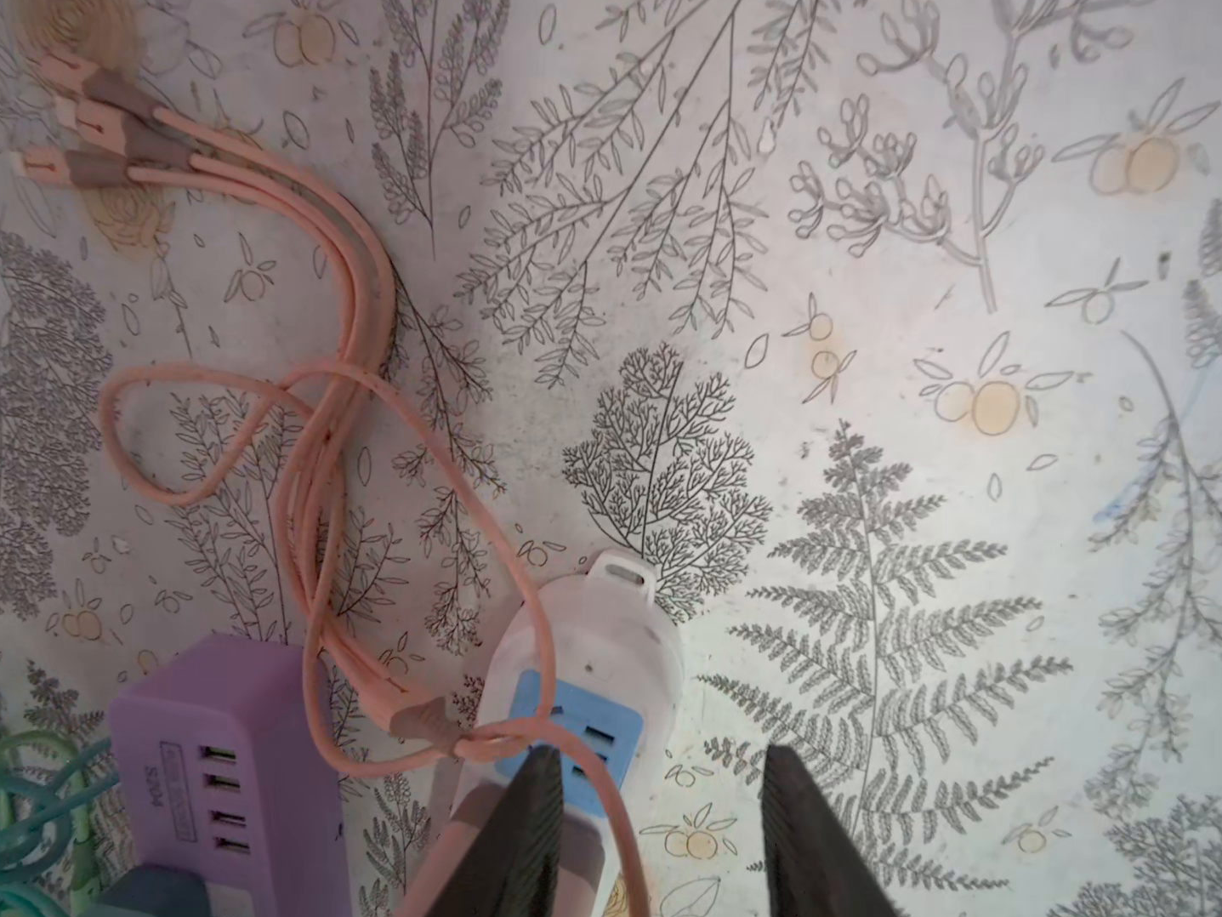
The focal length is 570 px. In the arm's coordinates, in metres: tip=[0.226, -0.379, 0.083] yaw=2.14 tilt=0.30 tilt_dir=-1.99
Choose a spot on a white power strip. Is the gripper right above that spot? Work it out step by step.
White power strip: at (580, 647)
Spot straight below the gripper: (701, 577)
Error right in the picture ≈ -0.028 m
Error up in the picture ≈ -0.007 m
Picture right, in the arm's axes = (cos(yaw), sin(yaw)) = (cos(2.14), sin(2.14)) = (-0.539, 0.842)
Picture up, in the arm's axes = (-sin(yaw), cos(yaw)) = (-0.842, -0.539)
Move = error right * picture right + error up * picture up = -0.028 * (-0.539, 0.842) + (-0.007) * (-0.842, -0.539) = (0.021, -0.020) m
New position = tip + move = (0.226, -0.379) + (0.021, -0.020) = (0.247, -0.399) m
Length of the move = sqrt(0.021^2 + (-0.020)^2) = 0.029 m
Lined up (within 0.02 m)? 0.029 >= 0.02, so no
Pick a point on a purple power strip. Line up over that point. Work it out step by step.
Purple power strip: at (227, 753)
Spot straight below the gripper: (701, 577)
Error right in the picture ≈ -0.139 m
Error up in the picture ≈ -0.049 m
Picture right, in the arm's axes = (cos(yaw), sin(yaw)) = (cos(2.14), sin(2.14)) = (-0.539, 0.842)
Picture up, in the arm's axes = (-sin(yaw), cos(yaw)) = (-0.842, -0.539)
Move = error right * picture right + error up * picture up = -0.139 * (-0.539, 0.842) + (-0.049) * (-0.842, -0.539) = (0.116, -0.091) m
New position = tip + move = (0.226, -0.379) + (0.116, -0.091) = (0.342, -0.470) m
Length of the move = sqrt(0.116^2 + (-0.091)^2) = 0.147 m
Lined up already (within 0.02 m)? 0.147 >= 0.02, so no
